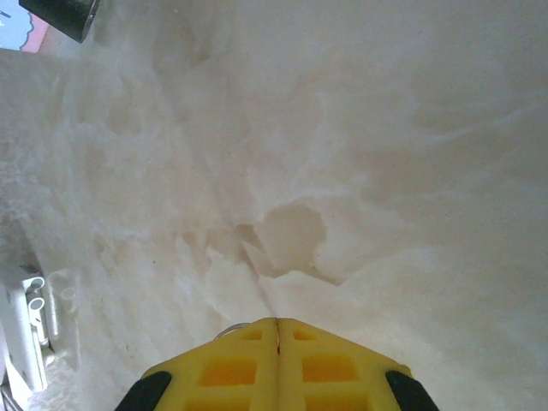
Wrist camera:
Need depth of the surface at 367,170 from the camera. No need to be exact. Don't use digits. Four inches
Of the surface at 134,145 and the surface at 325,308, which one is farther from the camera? The surface at 134,145
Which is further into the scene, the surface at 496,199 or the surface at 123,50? The surface at 123,50
